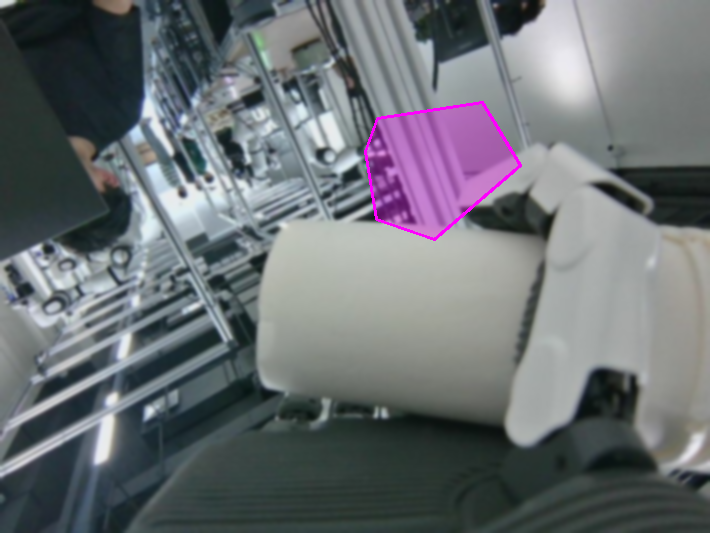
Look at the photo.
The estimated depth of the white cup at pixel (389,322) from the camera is 11.8 cm.
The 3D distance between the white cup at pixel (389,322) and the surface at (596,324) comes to 4.5 cm.
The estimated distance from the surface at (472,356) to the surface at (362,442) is 3.0 cm.
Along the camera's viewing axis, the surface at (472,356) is 11.3 cm out.
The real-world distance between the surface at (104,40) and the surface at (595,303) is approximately 147.0 cm.
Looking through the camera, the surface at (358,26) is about 53.7 cm away.
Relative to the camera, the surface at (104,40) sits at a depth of 126.8 cm.
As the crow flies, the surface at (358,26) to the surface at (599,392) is 53.0 cm.
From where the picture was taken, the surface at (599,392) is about 8.6 cm away.
